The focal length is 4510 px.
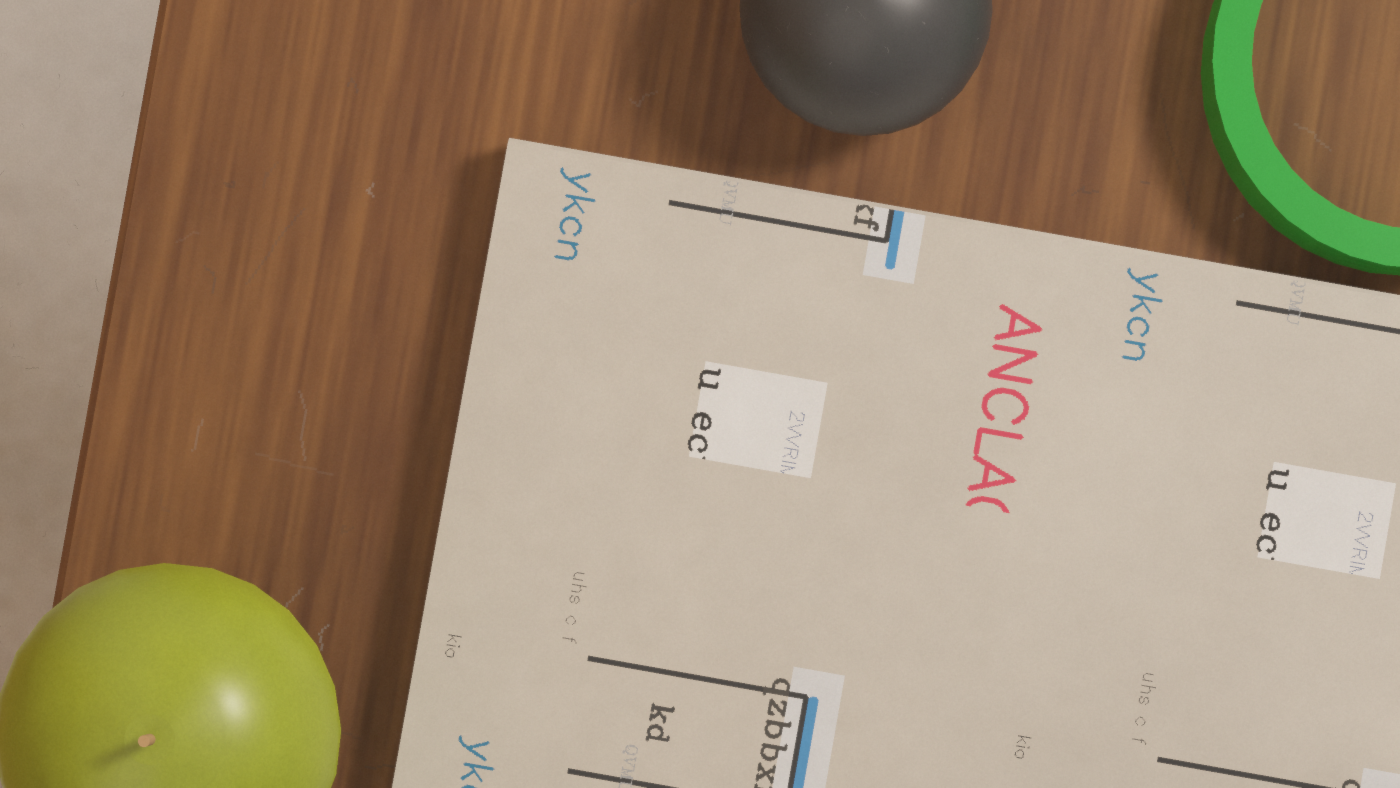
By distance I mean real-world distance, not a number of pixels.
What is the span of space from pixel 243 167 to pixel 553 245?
76 millimetres

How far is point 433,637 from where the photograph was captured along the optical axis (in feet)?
3.342

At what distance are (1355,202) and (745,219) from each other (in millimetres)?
142

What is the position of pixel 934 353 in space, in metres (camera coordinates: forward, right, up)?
(1.022, 0.053, 0.009)

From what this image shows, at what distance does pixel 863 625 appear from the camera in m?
1.019

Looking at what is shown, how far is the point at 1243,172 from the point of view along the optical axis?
1019 mm

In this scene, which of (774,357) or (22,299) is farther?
(22,299)

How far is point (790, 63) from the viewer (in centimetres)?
99.5

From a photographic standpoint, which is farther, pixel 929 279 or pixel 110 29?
pixel 110 29

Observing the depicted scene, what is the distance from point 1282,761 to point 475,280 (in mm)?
214

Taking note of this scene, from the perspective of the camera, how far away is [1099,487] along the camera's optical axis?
1020mm

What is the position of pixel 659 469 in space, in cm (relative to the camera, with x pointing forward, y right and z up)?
(102.0, -0.9, -1.7)

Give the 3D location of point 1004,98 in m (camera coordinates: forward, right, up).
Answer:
(1.040, 0.070, 0.068)

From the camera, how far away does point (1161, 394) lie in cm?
102.1

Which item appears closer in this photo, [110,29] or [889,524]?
[889,524]

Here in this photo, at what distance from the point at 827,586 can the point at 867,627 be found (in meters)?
0.013

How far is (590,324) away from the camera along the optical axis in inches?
40.23

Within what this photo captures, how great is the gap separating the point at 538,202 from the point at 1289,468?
18.0 centimetres

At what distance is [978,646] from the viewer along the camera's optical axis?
3.343ft

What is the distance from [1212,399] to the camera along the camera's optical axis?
3.351 feet

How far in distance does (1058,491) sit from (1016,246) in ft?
0.185
